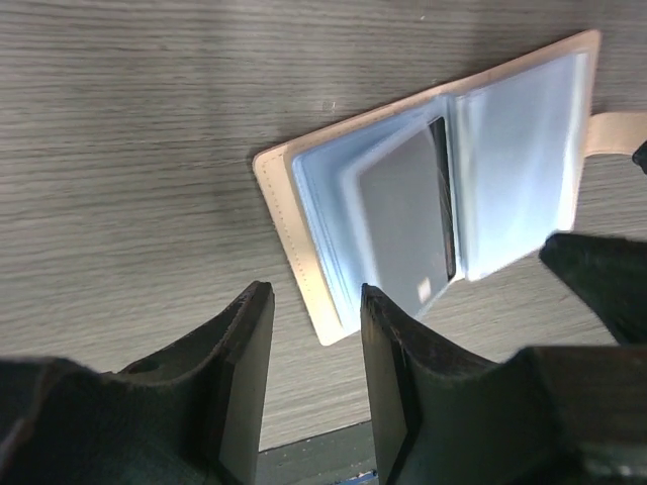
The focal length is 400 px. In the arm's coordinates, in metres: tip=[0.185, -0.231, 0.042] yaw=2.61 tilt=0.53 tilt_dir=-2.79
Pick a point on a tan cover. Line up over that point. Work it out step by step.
Tan cover: pixel (273, 166)
Going straight down, the gripper lands at: (294, 259)
Error right in the picture ~ -0.008 m
Error up in the picture ~ 0.043 m
Picture right, in the arm's axes = (cos(yaw), sin(yaw)) = (cos(2.61), sin(2.61)) = (-0.862, 0.507)
Picture up, in the arm's axes = (-sin(yaw), cos(yaw)) = (-0.507, -0.862)
Move = error right * picture right + error up * picture up = -0.008 * (-0.862, 0.507) + 0.043 * (-0.507, -0.862) = (-0.015, -0.041) m
Target = tip + move = (0.185, -0.231) + (-0.015, -0.041) = (0.170, -0.272) m
Distance to move = sqrt((-0.015)**2 + (-0.041)**2) = 0.044 m
Lined up already (within 0.02 m)? 0.044 >= 0.02, so no
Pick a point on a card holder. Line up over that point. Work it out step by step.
Card holder: pixel (340, 197)
Going straight down, the gripper lands at: (294, 259)
Error right in the picture ~ 0.018 m
Error up in the picture ~ 0.029 m
Picture right, in the arm's axes = (cos(yaw), sin(yaw)) = (cos(2.61), sin(2.61)) = (-0.862, 0.507)
Picture up, in the arm's axes = (-sin(yaw), cos(yaw)) = (-0.507, -0.862)
Move = error right * picture right + error up * picture up = 0.018 * (-0.862, 0.507) + 0.029 * (-0.507, -0.862) = (-0.030, -0.016) m
Target = tip + move = (0.185, -0.231) + (-0.030, -0.016) = (0.155, -0.247) m
Distance to move = sqrt((-0.030)**2 + (-0.016)**2) = 0.034 m
Lined up already (within 0.02 m)? 0.034 >= 0.02, so no
